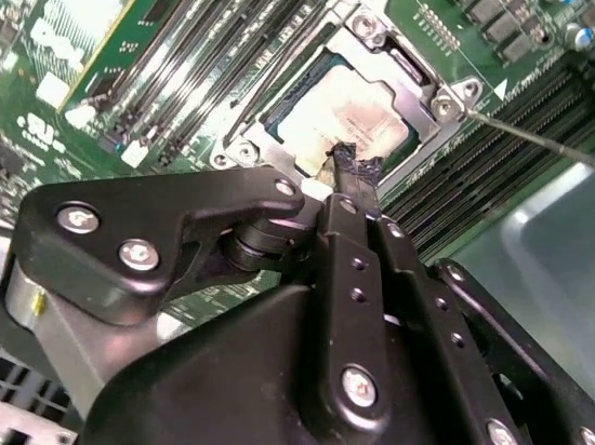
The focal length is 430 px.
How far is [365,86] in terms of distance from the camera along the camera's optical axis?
0.164 meters

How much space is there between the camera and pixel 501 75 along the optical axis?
0.168 metres

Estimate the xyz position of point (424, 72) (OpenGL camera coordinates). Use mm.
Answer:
(50, 59, -166)

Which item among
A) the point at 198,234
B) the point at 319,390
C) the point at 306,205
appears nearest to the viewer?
the point at 319,390

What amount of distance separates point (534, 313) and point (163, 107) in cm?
16.9

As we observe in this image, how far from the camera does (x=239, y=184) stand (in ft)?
0.343

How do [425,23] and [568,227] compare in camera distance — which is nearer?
[425,23]

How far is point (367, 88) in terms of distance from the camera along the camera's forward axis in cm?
16.4

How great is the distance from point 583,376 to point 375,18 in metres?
0.142

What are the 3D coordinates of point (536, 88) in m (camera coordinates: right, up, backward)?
(0.097, 0.055, -0.168)

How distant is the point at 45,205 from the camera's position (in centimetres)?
7.0

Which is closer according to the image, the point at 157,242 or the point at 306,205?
the point at 157,242

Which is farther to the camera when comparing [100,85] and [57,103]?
[57,103]

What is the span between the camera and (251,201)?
10.1 cm

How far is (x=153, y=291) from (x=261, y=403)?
2.4 cm

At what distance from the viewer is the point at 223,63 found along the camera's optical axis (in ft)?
0.538

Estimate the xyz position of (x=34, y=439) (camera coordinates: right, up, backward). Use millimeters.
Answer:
(-101, -83, -169)

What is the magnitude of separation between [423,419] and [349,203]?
0.214 feet

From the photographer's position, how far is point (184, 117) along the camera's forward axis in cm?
17.6

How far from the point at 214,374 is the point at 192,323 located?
193 mm

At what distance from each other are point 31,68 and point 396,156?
0.497 feet

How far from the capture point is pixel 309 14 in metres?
0.155

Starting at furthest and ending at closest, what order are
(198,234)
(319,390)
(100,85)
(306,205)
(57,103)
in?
(57,103)
(100,85)
(306,205)
(198,234)
(319,390)
